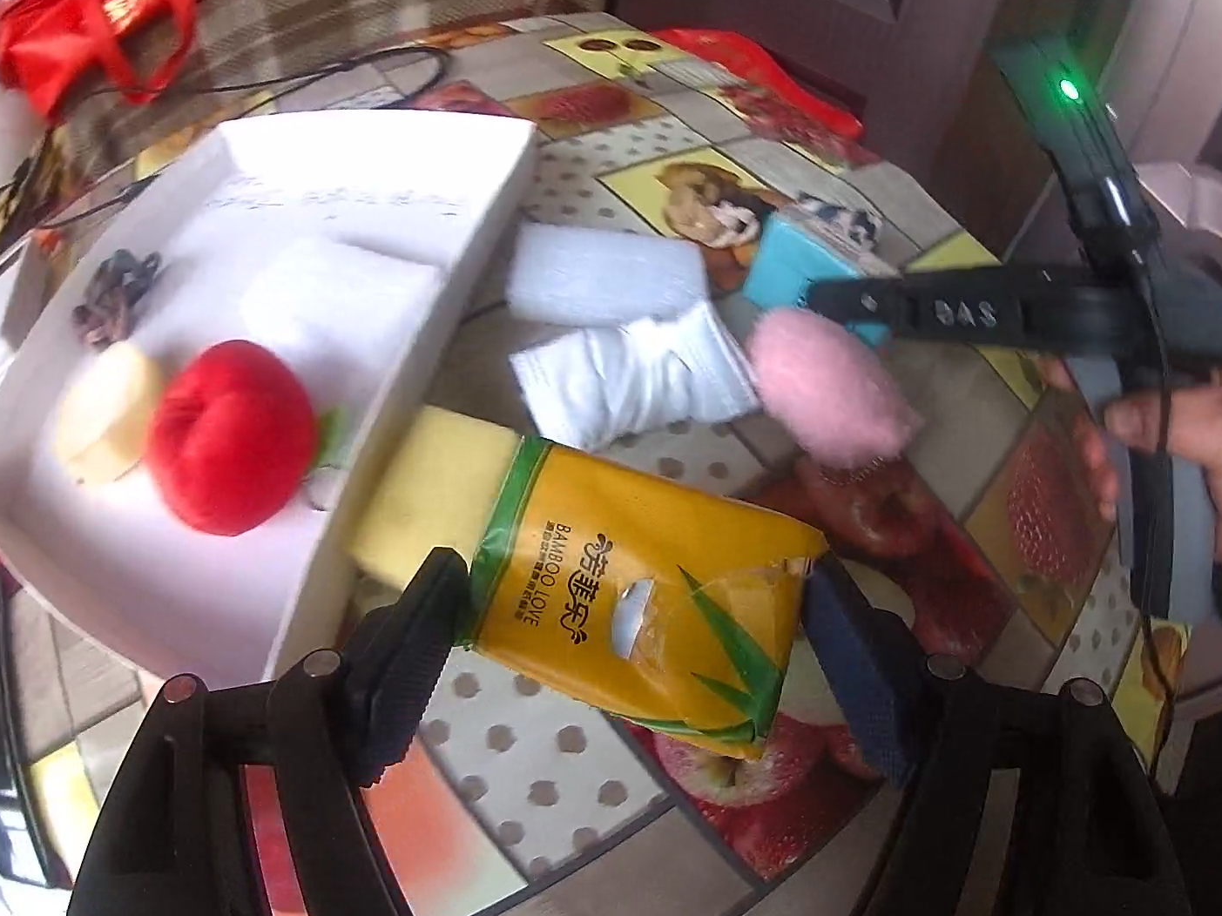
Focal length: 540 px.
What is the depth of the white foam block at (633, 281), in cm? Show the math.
Actual span ≈ 8.9 cm
Edges: (508, 271), (709, 288)
Span in pixels = sqrt((709 - 508)^2 + (288 - 271)^2) = 202 px
Distance from the camera = focal length * actual span / span in pixels = 540 * 8.9 / 202 = 23.8 cm
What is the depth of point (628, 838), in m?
0.128
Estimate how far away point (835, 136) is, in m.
0.368
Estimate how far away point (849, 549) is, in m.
0.188
